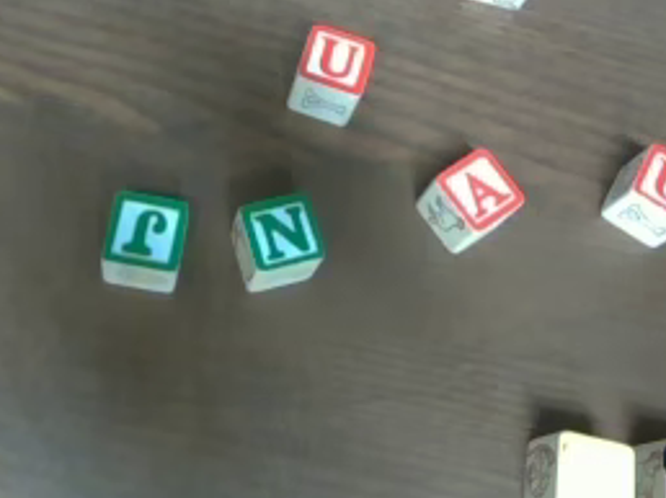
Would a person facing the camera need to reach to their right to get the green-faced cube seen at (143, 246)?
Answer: yes
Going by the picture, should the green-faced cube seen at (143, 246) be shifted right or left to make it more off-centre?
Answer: left
